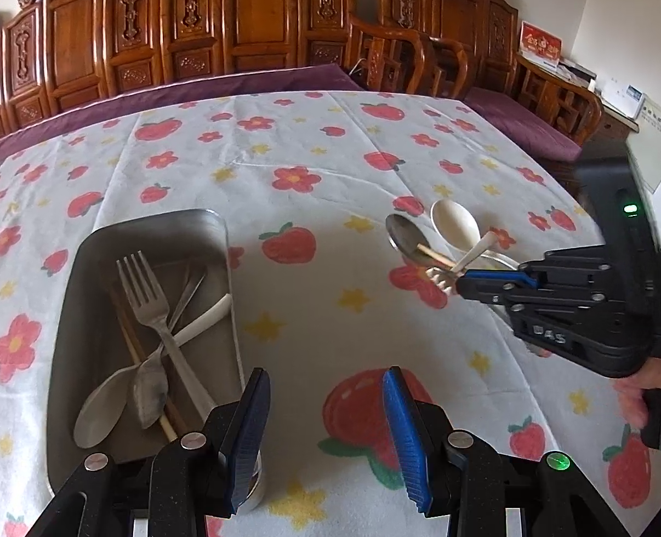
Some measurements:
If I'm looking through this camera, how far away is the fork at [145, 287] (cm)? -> 22
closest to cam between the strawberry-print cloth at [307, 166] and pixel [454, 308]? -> pixel [454, 308]
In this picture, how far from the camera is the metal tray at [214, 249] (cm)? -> 26
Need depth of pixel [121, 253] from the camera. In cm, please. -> 24
